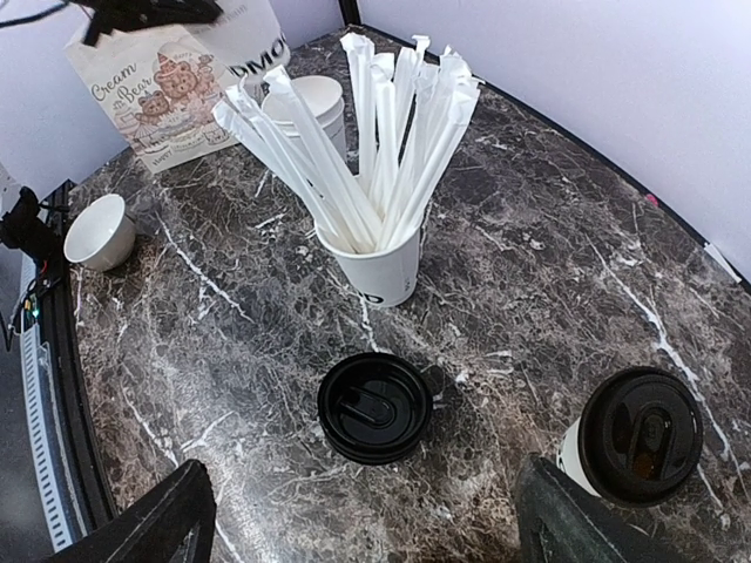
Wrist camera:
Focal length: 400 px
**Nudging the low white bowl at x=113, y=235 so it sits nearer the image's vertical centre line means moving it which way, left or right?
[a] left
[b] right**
[b]

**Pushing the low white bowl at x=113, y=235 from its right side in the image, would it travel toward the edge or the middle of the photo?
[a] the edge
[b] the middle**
[a]

